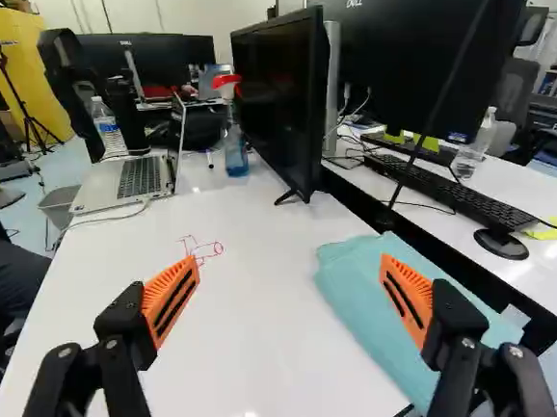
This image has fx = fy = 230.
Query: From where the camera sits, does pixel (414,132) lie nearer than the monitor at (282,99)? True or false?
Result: false
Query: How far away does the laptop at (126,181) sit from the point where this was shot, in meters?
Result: 0.66 meters
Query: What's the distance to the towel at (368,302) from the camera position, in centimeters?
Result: 32 centimeters
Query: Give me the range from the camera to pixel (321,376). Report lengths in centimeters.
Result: 26 centimeters
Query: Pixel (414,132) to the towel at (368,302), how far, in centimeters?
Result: 49 centimeters
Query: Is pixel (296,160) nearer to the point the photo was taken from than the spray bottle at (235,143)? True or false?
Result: true
